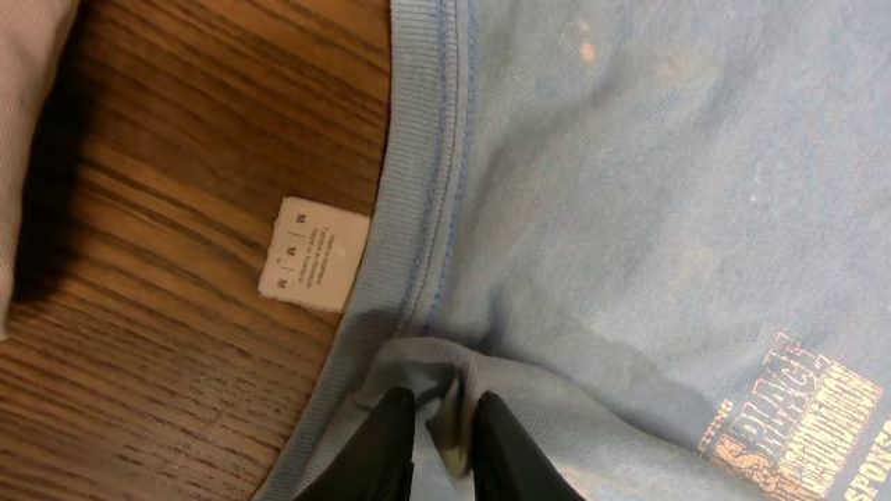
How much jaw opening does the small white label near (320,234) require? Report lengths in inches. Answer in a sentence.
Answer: The breadth of the small white label near (320,234) is about 0.9 in.
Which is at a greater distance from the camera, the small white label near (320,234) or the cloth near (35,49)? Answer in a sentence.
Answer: Between the small white label near (320,234) and the cloth near (35,49), the one lying at greater depth is the small white label.
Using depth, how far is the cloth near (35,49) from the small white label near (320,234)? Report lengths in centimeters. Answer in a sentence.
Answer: From the cloth near (35,49) to the small white label near (320,234) it is 6.5 cm.
